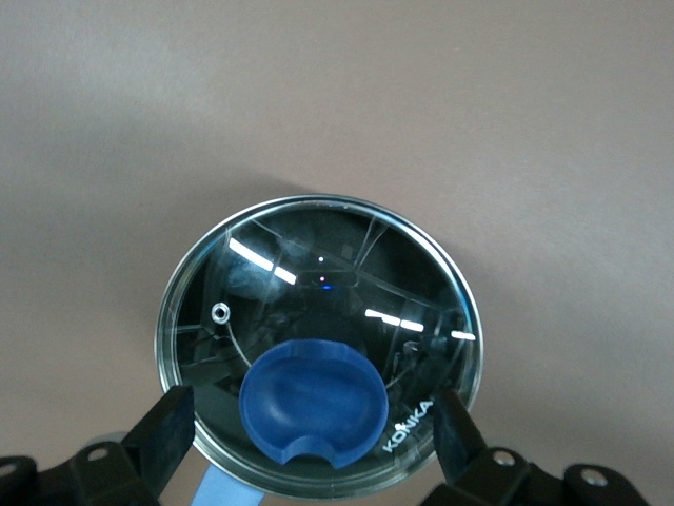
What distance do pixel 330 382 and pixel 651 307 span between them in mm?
257

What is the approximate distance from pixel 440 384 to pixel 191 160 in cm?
21.6

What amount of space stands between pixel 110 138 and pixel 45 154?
4.8 centimetres

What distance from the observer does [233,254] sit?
220mm

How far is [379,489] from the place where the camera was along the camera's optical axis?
0.23 meters

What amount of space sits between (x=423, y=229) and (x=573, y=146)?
0.374 feet

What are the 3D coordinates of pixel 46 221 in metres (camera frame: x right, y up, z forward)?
(-0.210, 0.026, 0.290)

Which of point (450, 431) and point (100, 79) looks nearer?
point (450, 431)

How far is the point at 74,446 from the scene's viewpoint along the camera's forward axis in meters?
0.32

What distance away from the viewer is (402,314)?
0.25 meters

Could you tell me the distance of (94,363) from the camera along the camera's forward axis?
0.31 meters

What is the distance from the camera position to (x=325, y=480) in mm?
234

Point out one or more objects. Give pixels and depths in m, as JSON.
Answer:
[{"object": "blue knob", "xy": [311, 392], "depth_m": 0.169}, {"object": "blue handle", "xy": [219, 491], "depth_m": 0.235}]

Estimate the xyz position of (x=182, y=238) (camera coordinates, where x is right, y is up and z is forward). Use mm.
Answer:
(-112, 13, 290)

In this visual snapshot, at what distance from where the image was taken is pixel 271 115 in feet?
0.90

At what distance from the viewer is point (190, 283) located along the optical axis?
0.697 feet

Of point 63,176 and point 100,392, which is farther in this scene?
point 100,392

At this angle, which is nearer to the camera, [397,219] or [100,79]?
[397,219]
